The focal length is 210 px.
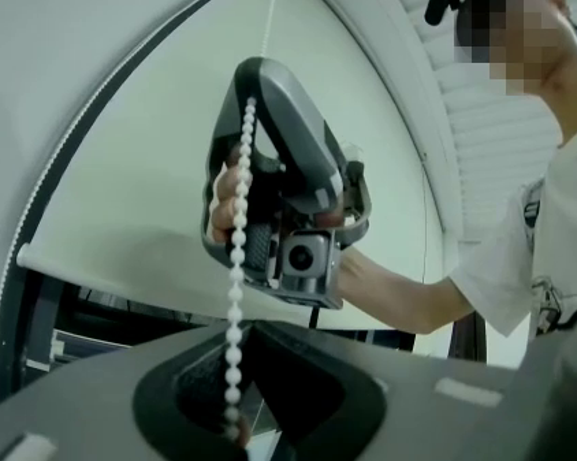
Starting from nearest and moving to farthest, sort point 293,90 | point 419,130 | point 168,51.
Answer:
1. point 293,90
2. point 168,51
3. point 419,130

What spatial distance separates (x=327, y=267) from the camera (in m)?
0.142

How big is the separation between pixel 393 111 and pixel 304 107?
4.245ft

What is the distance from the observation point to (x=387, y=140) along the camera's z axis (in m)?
0.872

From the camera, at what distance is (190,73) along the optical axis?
0.747ft

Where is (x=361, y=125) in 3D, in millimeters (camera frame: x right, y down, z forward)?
(261, -358, 658)

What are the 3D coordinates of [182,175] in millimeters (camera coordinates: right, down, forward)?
(-124, -65, 218)

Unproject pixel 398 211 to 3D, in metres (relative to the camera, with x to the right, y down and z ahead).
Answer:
(0.487, -0.081, 0.878)

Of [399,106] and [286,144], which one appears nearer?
[286,144]

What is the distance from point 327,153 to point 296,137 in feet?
0.082

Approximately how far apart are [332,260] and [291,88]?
112mm

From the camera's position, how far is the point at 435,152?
1.440m

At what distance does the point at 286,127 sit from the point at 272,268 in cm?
9.9

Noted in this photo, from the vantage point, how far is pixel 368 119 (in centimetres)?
72.1

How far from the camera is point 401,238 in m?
0.886

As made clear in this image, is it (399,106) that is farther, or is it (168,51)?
(399,106)

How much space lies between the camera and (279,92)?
3.54 inches

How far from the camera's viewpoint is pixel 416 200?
3.968 feet

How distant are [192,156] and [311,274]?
201mm

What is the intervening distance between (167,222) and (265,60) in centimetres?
18.9

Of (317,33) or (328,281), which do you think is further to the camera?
(317,33)

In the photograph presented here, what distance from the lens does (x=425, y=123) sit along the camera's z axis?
1.214 meters

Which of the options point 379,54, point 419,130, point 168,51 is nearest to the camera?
point 168,51
